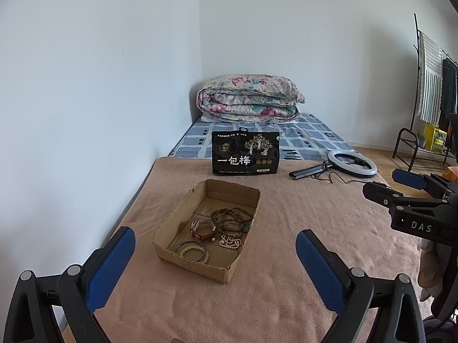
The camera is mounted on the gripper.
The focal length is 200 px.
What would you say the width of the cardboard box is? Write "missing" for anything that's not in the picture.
around 7.2 in

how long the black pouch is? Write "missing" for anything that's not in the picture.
around 9.2 in

